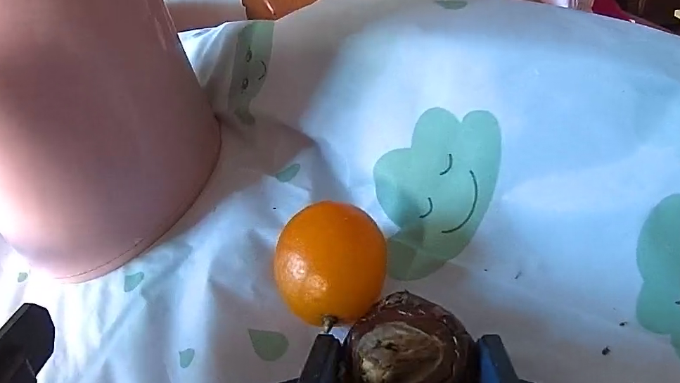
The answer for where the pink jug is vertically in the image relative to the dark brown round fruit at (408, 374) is up.
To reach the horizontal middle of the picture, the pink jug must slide right.
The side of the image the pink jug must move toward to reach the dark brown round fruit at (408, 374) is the right.
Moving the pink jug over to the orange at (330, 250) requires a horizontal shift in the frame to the right.
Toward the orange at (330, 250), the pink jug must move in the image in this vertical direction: down.
